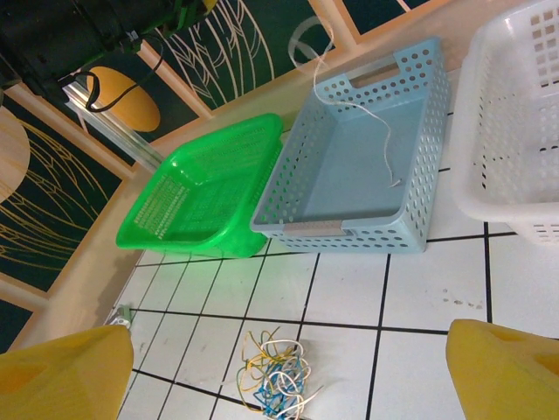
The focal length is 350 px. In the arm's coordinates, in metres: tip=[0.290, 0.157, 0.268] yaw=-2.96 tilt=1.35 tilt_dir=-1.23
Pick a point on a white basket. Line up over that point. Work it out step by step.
White basket: at (505, 124)
Going straight down, the gripper lands: below the image
Error right in the image: about 0.138 m
Error up in the image: about 0.271 m
Image right, in the arm's axes = (cos(yaw), sin(yaw)) = (cos(-2.96), sin(-2.96)) = (-0.984, -0.181)
Image up, in the arm's axes = (-sin(yaw), cos(yaw)) = (0.181, -0.984)
Move = error right * image right + error up * image up = 0.138 * (-0.984, -0.181) + 0.271 * (0.181, -0.984) = (-0.087, -0.292) m
New position = tip + move = (0.290, 0.157) + (-0.087, -0.292) = (0.203, -0.135) m
Distance to move = sqrt((-0.087)^2 + (-0.292)^2) = 0.305 m
Lined up already (within 0.02 m)? 0.305 >= 0.02, so no
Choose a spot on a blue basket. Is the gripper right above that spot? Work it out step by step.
Blue basket: at (327, 200)
Going straight down, the gripper lands: below the image
Error right in the image: about -0.086 m
Error up in the image: about 0.346 m
Image right, in the arm's axes = (cos(yaw), sin(yaw)) = (cos(-2.96), sin(-2.96)) = (-0.984, -0.181)
Image up, in the arm's axes = (-sin(yaw), cos(yaw)) = (0.181, -0.984)
Move = error right * image right + error up * image up = -0.086 * (-0.984, -0.181) + 0.346 * (0.181, -0.984) = (0.147, -0.325) m
New position = tip + move = (0.290, 0.157) + (0.147, -0.325) = (0.437, -0.168) m
Distance to move = sqrt(0.147^2 + (-0.325)^2) = 0.357 m
Lined up (within 0.02 m)? 0.357 >= 0.02, so no
